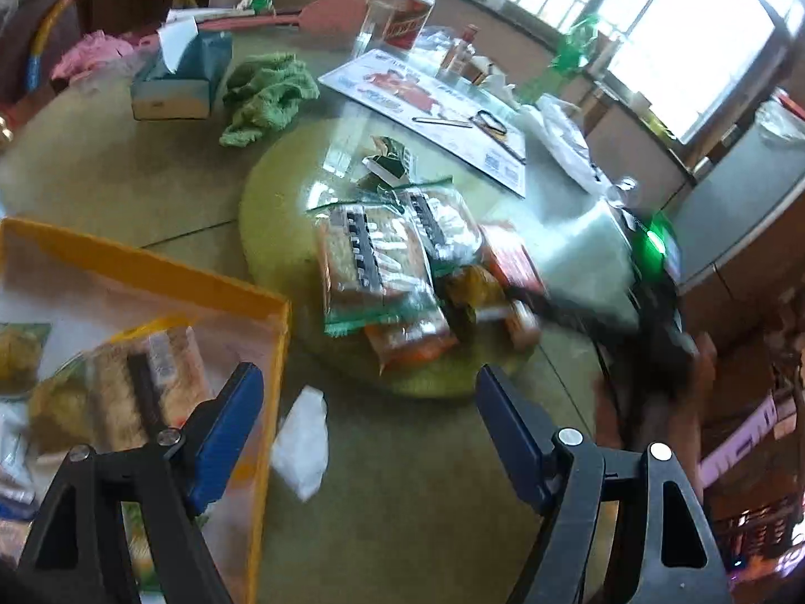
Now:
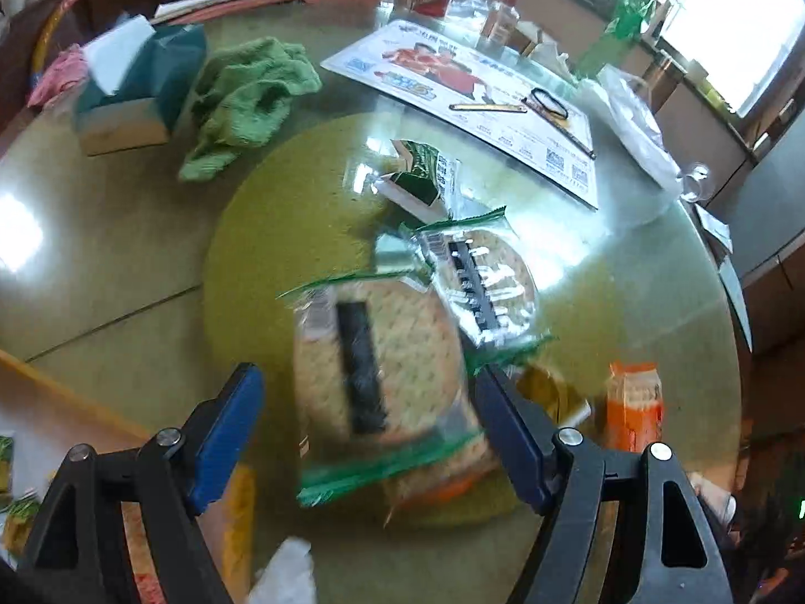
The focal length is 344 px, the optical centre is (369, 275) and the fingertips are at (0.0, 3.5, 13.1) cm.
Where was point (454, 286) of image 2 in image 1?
[416, 220]
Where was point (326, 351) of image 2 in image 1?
[342, 239]
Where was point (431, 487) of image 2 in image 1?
[410, 342]
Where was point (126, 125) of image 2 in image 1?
[177, 99]
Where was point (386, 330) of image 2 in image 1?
[378, 232]
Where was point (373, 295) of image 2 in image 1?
[369, 212]
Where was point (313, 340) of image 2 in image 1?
[334, 232]
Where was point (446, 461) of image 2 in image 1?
[419, 325]
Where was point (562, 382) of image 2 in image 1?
[492, 282]
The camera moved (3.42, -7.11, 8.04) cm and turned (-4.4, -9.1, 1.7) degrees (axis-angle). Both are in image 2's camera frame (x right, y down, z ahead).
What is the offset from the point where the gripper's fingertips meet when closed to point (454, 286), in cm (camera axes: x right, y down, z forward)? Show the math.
Same point in image 1: (416, 220)
Lens distortion: small
With the camera's turn undone = (416, 220) rotated by (4.4, 9.1, -1.7) degrees = (472, 188)
Disparity in y = 188 − 286 = -98 px
Pixels from centre = 188 − 275 = -87 px
Depth = (focal length × move down − pixels from centre × move ahead) ÷ disparity = (344 × (-7.11) − (-87) × 8.04) ÷ (-98) = (-2445.84 − (-699.48)) ÷ (-98) = -1746.36 ÷ (-98) = 17.8 cm
Right of the camera = (x − centre x) × depth ÷ focal length = (454 − 369) × 17.8 ÷ 344 = 4.4 cm
Down from the camera = (y − centre y) × depth ÷ focal length = (286 − 275) × 17.8 ÷ 344 = 0.6 cm
From the fingertips = (right, down, depth) − fingertips = (4.4, 0.6, 17.8) − (0.0, 3.5, 13.1) = (4.4, -2.9, 4.7) cm
Would the fingertips close on that exact spot? no
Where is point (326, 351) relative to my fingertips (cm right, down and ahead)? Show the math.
Same point in image 1: (342, 239)
Lens distortion: small
With the camera's turn undone = (342, 239) rotated by (4.4, 9.1, -1.7) degrees = (395, 212)
Disparity in y = 212 − 351 = -139 px
Pixels from centre = 212 − 275 = -63 px
Depth = (focal length × move down − pixels from centre × move ahead) ÷ disparity = (344 × (-7.11) − (-63) × 8.04) ÷ (-139) = (-2445.84 − (-506.52)) ÷ (-139) = -1939.32 ÷ (-139) = 14.0 cm
Right of the camera = (x − centre x) × depth ÷ focal length = (326 − 369) × 14.0 ÷ 344 = -1.8 cm
Down from the camera = (y − centre y) × depth ÷ focal length = (351 − 275) × 14.0 ÷ 344 = 3.1 cm
From the fingertips = (right, down, depth) − fingertips = (-1.8, 3.1, 14.0) − (0.0, 3.5, 13.1) = (-1.8, -0.4, 0.9) cm
Would the fingertips close on that exact spot? maybe
